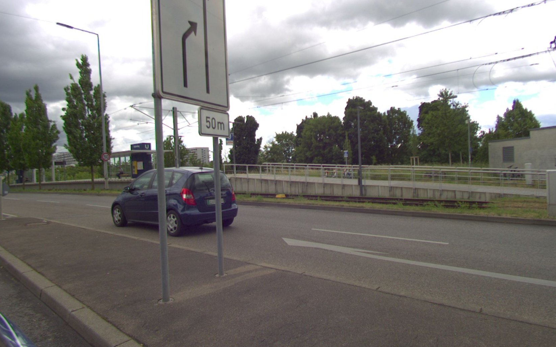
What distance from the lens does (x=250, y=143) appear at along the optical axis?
2259 inches

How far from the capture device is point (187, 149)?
5354 cm

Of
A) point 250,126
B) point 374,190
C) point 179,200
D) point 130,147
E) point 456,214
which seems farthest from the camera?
point 250,126

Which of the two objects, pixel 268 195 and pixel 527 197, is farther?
pixel 527 197

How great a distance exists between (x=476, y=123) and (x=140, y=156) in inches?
1364

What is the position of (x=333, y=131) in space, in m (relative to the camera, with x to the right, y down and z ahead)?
(7.36, -5.40, 44.40)

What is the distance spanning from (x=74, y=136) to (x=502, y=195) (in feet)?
88.6

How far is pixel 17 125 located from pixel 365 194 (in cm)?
4192

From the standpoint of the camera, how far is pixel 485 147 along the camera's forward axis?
114ft

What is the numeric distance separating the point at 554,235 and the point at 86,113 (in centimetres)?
2804

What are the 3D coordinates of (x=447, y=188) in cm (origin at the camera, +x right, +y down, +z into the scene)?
(806, 70, 1589)

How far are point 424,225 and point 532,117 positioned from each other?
137 ft

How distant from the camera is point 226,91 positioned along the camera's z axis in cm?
435

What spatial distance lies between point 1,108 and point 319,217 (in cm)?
4472

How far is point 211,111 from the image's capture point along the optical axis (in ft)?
13.8

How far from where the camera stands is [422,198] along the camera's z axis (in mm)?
16170

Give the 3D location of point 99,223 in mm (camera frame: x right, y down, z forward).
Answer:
(-5280, 1446, 9871)

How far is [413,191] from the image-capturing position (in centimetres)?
1647

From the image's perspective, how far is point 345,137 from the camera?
44.8 metres

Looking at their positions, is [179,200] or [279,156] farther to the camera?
[279,156]

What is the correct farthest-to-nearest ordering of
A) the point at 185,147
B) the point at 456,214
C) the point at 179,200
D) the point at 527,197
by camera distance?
the point at 185,147, the point at 527,197, the point at 456,214, the point at 179,200

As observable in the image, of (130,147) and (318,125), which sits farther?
(318,125)

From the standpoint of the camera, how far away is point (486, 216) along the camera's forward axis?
8.84 metres
